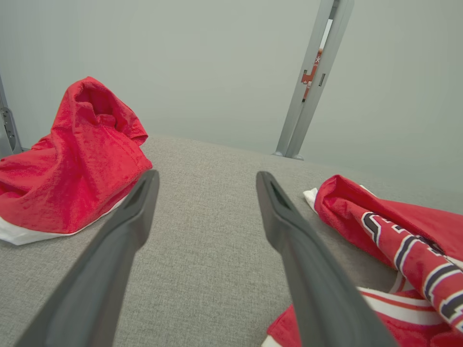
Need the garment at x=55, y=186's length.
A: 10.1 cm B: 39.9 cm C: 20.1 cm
C

